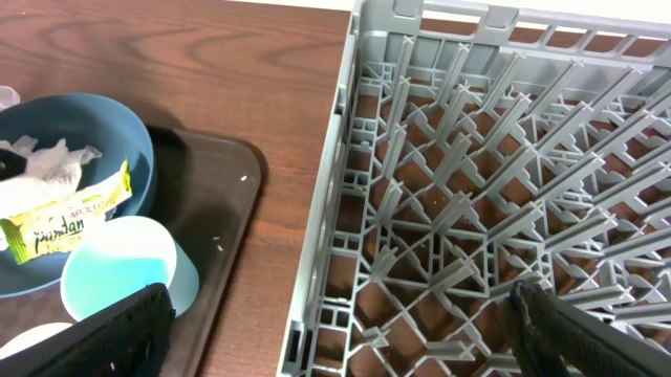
sideways move to the light blue cup near (129, 256): left by 6.4in
fingertip-to-brown serving tray near (211, 176) distance: 11.8in
the light blue cup near (129, 256) approach depth from the fingertips: 5.8in
